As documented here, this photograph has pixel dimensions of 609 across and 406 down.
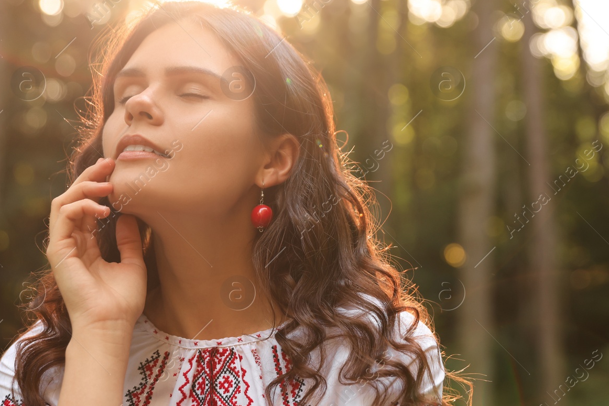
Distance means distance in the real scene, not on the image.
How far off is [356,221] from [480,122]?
265 inches

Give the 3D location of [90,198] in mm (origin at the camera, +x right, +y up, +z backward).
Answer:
(-708, 15, -2126)

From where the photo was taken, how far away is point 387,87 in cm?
1072

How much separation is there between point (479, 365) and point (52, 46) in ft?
25.4

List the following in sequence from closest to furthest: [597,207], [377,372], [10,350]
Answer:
[377,372]
[10,350]
[597,207]

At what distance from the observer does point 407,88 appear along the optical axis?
17146 millimetres

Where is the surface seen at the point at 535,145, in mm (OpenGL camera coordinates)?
(3466, 857, -9177)

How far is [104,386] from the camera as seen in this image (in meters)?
1.84

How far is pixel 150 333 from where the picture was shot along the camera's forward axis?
2230 mm

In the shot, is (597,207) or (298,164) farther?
(597,207)

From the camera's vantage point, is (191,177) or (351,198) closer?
(191,177)

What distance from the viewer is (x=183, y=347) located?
7.19ft

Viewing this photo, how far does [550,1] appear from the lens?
49.6 feet

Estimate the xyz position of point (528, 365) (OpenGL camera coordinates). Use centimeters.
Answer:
(469, -340, -1289)

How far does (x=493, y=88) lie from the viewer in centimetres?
879

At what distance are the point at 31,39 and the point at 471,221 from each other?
688 centimetres

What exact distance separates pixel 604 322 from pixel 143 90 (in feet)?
42.8

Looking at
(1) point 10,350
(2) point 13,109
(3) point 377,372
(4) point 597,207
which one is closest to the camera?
(3) point 377,372

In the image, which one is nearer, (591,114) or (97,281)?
(97,281)

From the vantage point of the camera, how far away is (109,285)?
2077 millimetres

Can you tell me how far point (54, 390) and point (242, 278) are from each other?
0.69 meters

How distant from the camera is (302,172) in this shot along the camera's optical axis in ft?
7.51

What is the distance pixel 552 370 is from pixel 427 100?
10.4 metres
